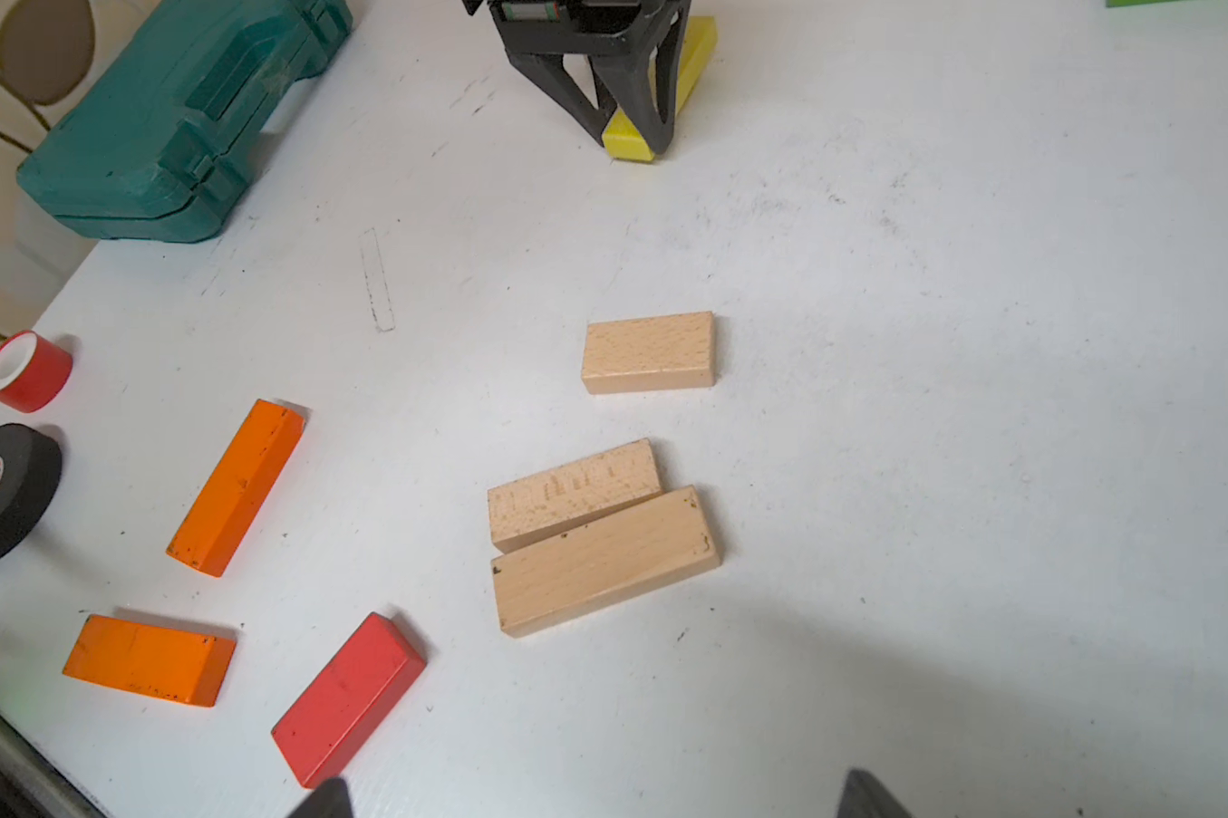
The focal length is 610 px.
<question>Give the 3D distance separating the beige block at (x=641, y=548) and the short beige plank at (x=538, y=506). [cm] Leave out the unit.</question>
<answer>5.0</answer>
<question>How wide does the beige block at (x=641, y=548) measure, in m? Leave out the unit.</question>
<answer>0.031</answer>
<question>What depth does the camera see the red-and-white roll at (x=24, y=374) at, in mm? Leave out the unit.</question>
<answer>433</answer>
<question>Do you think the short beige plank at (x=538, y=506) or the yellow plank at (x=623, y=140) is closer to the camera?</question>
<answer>short beige plank</answer>
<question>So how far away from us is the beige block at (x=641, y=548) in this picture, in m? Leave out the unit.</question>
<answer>0.241</answer>
